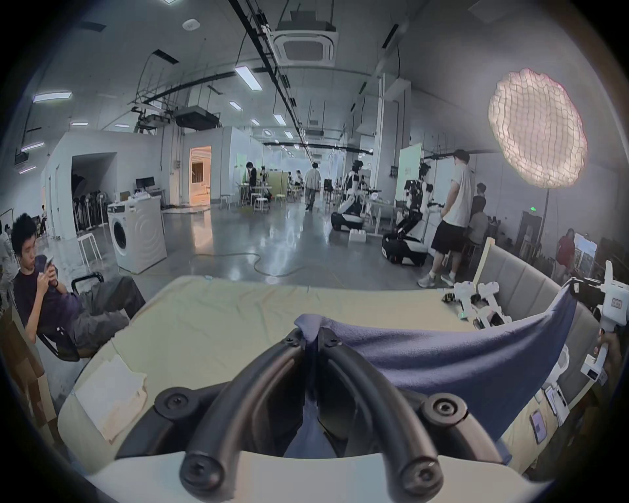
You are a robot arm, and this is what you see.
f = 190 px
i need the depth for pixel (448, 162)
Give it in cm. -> Estimated at 232 cm.
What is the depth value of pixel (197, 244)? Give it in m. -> Estimated at 2.61 m.
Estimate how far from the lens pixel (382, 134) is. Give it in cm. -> The depth is 478 cm.
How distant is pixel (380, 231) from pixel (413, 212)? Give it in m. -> About 1.60 m, straight-line.
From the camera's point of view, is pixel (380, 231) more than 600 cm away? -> No.
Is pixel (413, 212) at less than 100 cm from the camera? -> No.
